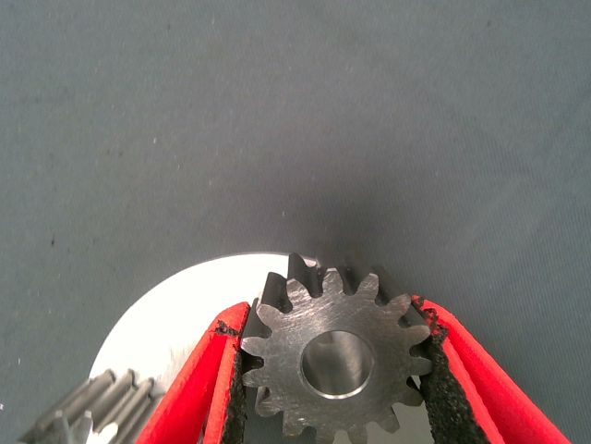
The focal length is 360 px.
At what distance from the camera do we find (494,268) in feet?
0.44

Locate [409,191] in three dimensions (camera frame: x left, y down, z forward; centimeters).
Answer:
(-4.0, -0.9, 13.0)

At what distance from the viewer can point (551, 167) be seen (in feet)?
0.43

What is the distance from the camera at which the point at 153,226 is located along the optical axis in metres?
0.13

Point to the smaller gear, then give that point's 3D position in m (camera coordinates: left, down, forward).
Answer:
[276,343], at (0.005, 0.026, 0.074)

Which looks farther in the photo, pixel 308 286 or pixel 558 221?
pixel 558 221

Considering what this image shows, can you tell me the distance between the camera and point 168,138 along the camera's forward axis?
0.13 meters

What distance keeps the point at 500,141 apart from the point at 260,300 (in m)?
0.11

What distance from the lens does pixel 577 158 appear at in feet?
0.43

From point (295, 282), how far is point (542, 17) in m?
0.13

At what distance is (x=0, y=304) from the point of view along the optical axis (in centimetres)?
13.1

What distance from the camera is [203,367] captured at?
71 millimetres

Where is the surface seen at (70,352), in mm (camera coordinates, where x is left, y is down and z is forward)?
(87, 51, 133)

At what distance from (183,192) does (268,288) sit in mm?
63

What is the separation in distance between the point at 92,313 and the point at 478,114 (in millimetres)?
161

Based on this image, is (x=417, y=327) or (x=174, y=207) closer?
(x=417, y=327)

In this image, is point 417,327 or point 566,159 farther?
point 566,159

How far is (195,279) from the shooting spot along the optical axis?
12.5 cm
